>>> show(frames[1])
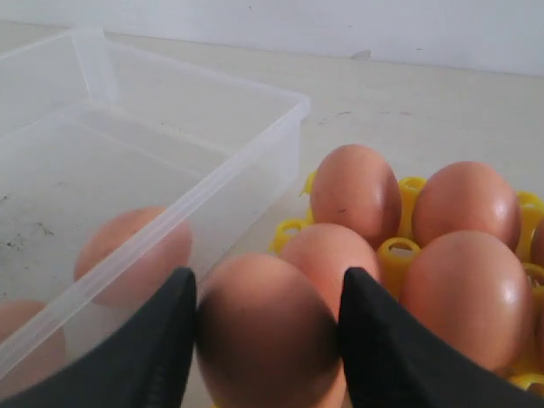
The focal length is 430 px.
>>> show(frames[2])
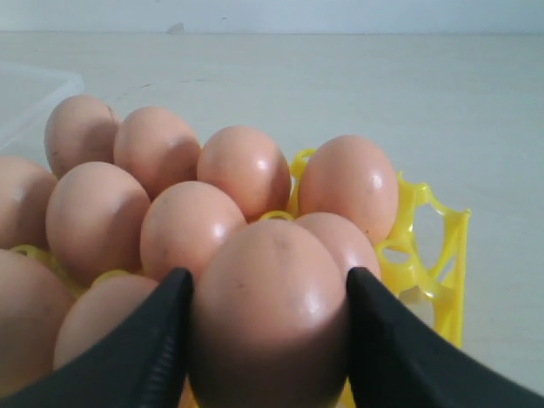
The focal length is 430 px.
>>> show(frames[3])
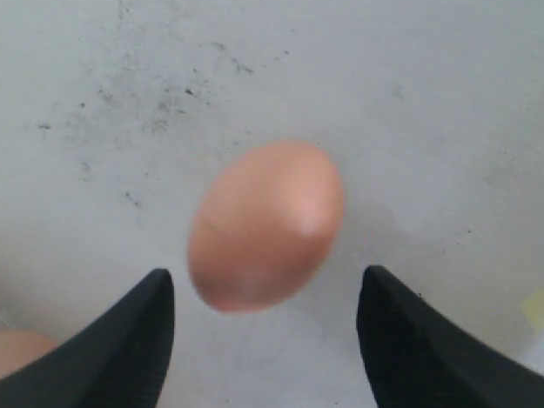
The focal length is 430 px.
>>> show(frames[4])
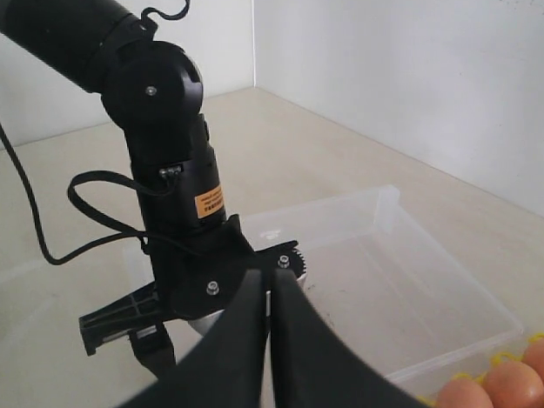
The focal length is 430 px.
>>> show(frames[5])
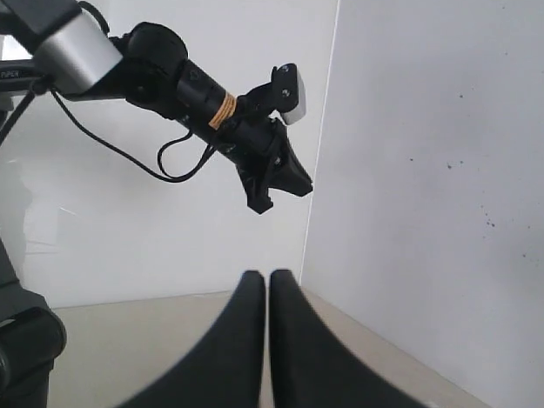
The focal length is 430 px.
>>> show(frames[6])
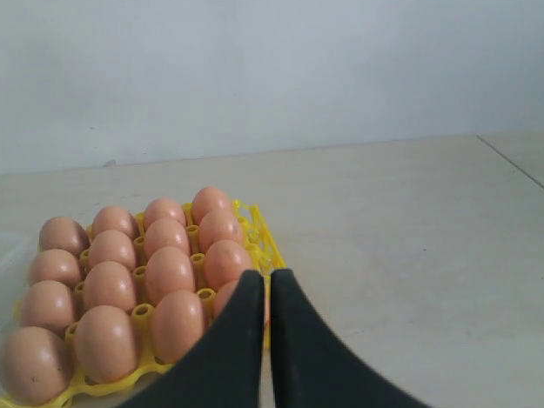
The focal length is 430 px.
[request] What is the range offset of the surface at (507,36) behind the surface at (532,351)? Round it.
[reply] The surface at (507,36) is farther by 29 cm.
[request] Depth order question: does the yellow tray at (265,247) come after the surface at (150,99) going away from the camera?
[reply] nope
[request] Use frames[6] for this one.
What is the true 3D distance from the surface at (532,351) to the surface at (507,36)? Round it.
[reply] About 49 cm apart.
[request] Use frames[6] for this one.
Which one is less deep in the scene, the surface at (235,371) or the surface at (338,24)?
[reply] The surface at (235,371) is closest.
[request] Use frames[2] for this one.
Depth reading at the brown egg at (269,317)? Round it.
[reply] I'd say 9 cm.
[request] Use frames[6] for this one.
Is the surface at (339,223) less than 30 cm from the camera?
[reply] nope
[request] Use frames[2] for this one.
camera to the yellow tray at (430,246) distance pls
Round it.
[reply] The camera is 23 cm from the yellow tray at (430,246).
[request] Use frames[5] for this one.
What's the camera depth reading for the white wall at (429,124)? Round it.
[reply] It's roughly 92 cm from the lens.
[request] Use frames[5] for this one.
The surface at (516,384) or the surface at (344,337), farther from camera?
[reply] Looks like the surface at (344,337).
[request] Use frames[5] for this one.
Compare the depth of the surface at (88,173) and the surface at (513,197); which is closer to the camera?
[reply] Going with the surface at (513,197).
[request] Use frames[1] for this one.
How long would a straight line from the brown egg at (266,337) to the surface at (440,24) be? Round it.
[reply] roughly 40 cm
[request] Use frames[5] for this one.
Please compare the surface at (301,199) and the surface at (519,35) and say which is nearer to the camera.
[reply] Should be the surface at (519,35).
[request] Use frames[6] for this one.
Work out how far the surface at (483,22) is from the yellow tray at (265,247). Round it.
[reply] Looks like 48 cm.
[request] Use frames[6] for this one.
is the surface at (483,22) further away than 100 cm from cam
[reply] nope
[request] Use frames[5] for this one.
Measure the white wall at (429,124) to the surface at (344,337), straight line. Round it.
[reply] Looks like 51 cm.
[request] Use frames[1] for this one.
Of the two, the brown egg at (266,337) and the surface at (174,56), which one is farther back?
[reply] The surface at (174,56) is more distant.
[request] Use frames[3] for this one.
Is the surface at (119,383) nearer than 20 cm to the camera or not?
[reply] yep
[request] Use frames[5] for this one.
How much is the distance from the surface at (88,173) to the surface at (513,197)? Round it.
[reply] Approximately 84 cm.
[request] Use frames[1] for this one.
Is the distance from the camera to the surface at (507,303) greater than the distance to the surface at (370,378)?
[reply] yep
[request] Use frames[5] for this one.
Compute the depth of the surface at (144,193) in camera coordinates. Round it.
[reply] That's 99 cm.
